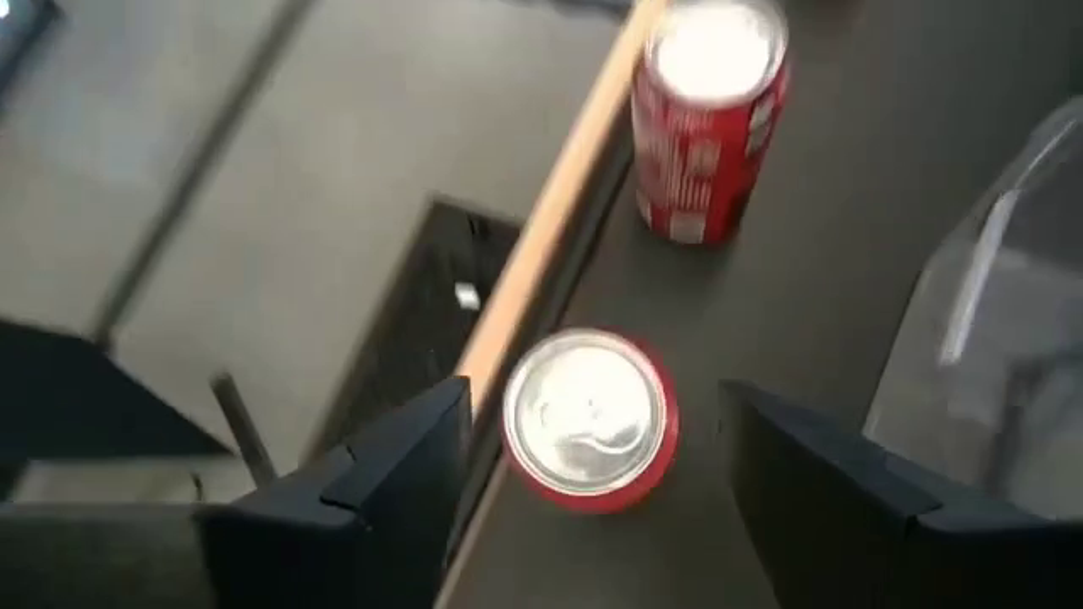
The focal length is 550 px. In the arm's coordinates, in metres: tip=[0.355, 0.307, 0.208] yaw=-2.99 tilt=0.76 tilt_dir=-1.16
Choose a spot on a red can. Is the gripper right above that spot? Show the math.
Red can: at (591, 420)
Spot straight below the gripper: (638, 456)
Offset right in the image: about -0.015 m
Offset up in the image: about 0.012 m
Image right, in the arm's axes = (cos(yaw), sin(yaw)) = (cos(-2.99), sin(-2.99)) = (-0.989, -0.151)
Image up, in the arm's axes = (-sin(yaw), cos(yaw)) = (0.151, -0.989)
Move = offset right * image right + offset up * image up = -0.015 * (-0.989, -0.151) + 0.012 * (0.151, -0.989) = (0.017, -0.010) m
Goal = tip + move = (0.355, 0.307) + (0.017, -0.010) = (0.372, 0.297) m
Distance to move = sqrt(0.017^2 + (-0.010)^2) = 0.01972 m
Lined up (within 0.02 m)? 0.01972 < 0.02, so yes
